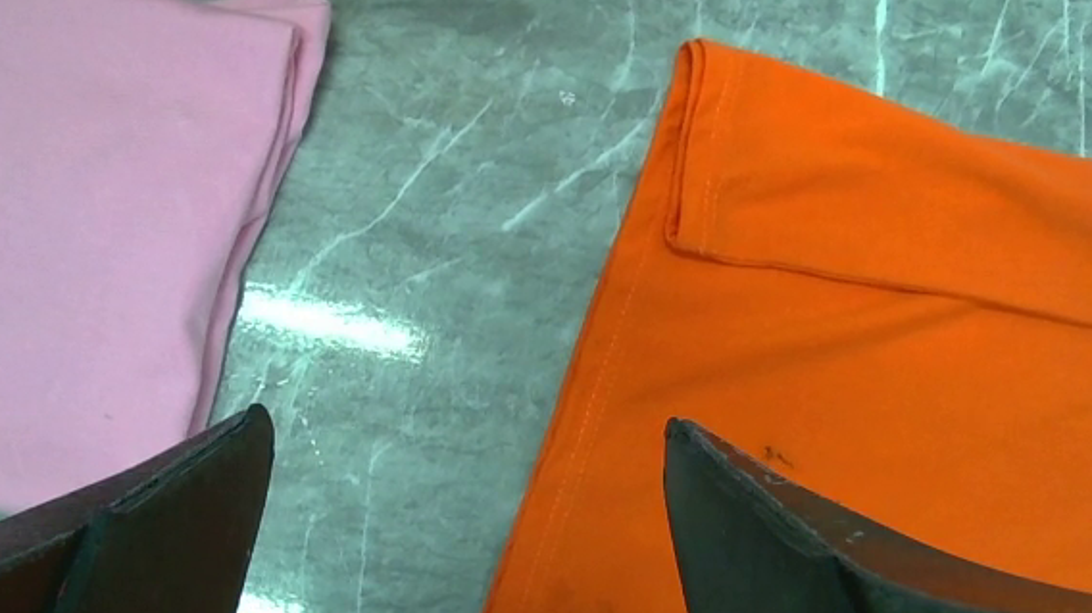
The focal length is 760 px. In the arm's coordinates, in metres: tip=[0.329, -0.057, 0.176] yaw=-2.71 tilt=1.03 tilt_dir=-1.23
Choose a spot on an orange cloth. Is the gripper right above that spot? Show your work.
Orange cloth: pixel (854, 285)
Spot straight below the gripper: (421, 441)
Gap right in the image ≈ 0.191 m
Gap up in the image ≈ 0.073 m
Image right, in the arm's axes = (cos(yaw), sin(yaw)) = (cos(-2.71), sin(-2.71)) = (-0.908, -0.418)
Image up, in the arm's axes = (-sin(yaw), cos(yaw)) = (0.418, -0.908)
Move = gap right × image right + gap up × image up = 0.191 × (-0.908, -0.418) + 0.073 × (0.418, -0.908) = (-0.143, -0.146) m
Goal = tip + move = (0.329, -0.057) + (-0.143, -0.146) = (0.186, -0.203) m
Length of the move = √((-0.143)² + (-0.146)²) = 0.204 m
Lined up (within 0.02 m)? 0.204 ≥ 0.02, so no
